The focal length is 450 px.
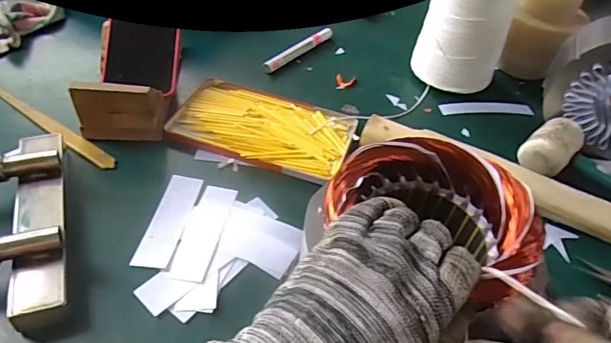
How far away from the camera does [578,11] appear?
0.595m

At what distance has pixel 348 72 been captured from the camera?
2.049 feet

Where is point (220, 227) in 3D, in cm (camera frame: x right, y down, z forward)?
(-7.9, 5.2, 41.7)

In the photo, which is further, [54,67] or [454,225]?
[54,67]

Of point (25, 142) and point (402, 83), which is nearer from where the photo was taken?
point (25, 142)

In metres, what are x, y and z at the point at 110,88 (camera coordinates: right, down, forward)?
(-0.196, -0.084, 0.453)

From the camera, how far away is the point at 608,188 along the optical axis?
0.480 meters

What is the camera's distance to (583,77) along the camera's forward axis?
49.2 centimetres

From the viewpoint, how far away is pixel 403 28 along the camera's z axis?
0.743m

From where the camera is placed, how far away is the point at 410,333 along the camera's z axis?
0.626 feet

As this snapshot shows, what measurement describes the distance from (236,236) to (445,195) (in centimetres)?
19.3

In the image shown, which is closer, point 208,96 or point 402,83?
point 208,96

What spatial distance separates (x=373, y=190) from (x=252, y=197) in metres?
0.171

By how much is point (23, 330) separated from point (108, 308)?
58 millimetres

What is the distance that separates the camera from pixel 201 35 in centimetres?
66.4

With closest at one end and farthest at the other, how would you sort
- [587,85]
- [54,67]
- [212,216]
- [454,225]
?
1. [454,225]
2. [212,216]
3. [587,85]
4. [54,67]

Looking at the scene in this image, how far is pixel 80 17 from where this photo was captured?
0.667 meters

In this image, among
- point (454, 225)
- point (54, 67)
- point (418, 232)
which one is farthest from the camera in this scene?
point (54, 67)

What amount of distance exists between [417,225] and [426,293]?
0.135ft

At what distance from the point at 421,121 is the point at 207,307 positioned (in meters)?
0.348

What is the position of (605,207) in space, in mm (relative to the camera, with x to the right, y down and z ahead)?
(300, 36, 450)

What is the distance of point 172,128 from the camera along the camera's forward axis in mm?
508

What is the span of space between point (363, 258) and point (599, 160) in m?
0.469
